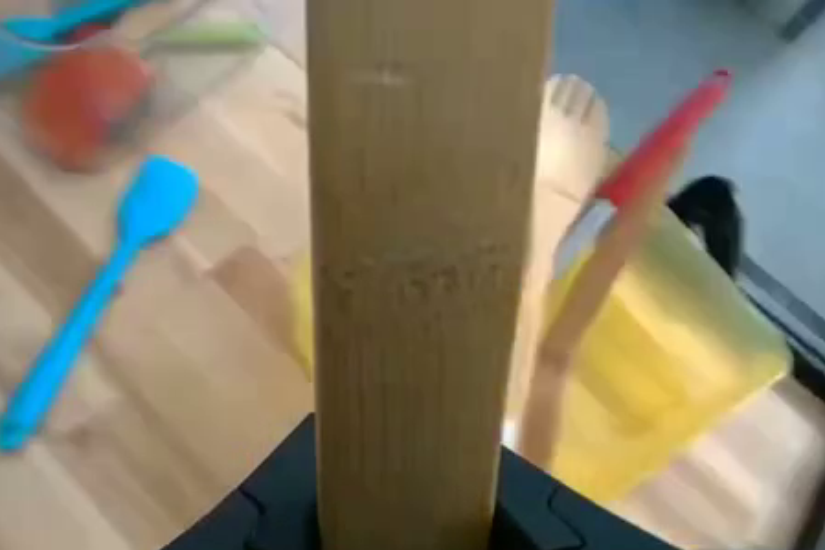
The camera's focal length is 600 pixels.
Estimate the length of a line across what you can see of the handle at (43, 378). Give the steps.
Real size ≈ 13.1 cm
Edges: (4, 449), (116, 250)
Apparent size = sqrt((116 - 4)^2 + (449 - 250)^2) = 228 px
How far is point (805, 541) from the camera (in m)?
0.375
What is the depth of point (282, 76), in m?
0.479
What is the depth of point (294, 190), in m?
0.426
